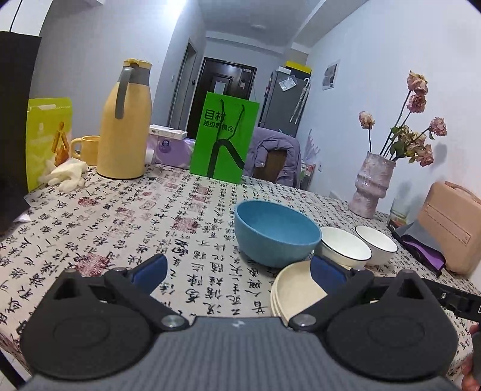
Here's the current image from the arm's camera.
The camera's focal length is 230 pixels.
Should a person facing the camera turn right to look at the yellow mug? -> Yes.
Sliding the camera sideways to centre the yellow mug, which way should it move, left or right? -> Left.
